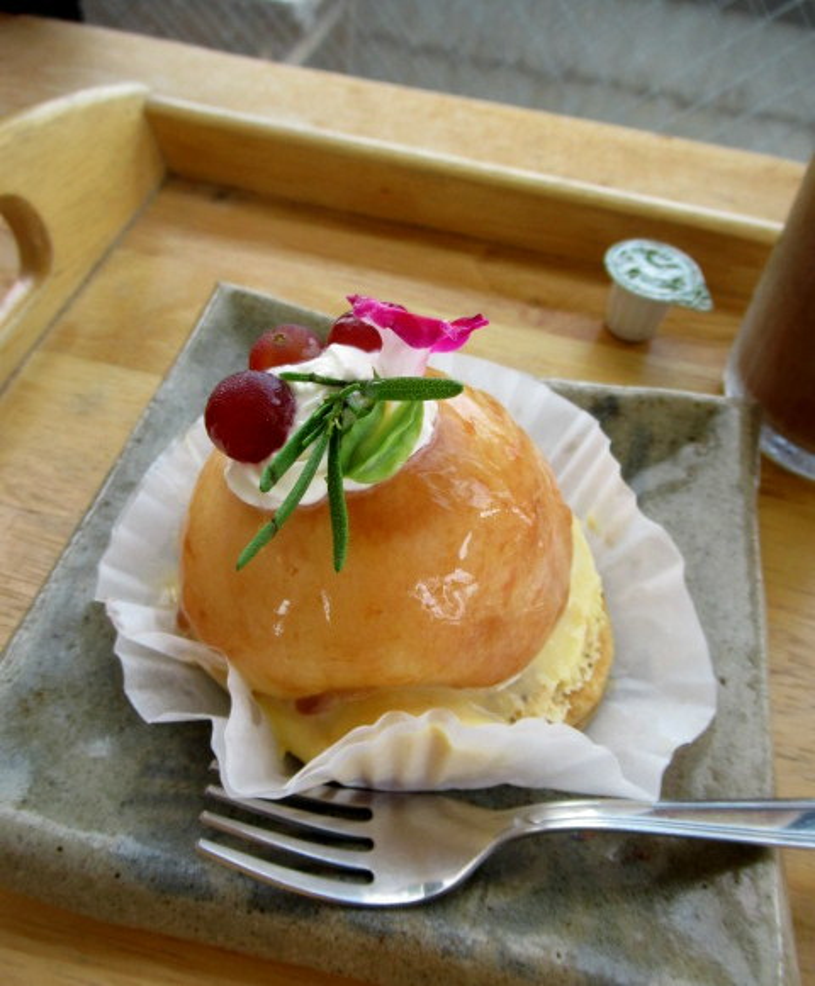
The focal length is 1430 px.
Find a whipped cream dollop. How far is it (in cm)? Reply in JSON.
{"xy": [304, 408], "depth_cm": 25.1}
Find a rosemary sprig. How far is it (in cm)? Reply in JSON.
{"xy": [331, 443], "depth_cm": 23.9}
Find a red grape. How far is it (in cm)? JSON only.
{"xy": [250, 414], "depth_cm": 24.3}
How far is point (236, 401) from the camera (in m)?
0.244
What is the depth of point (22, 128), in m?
0.344
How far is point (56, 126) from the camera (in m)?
0.358
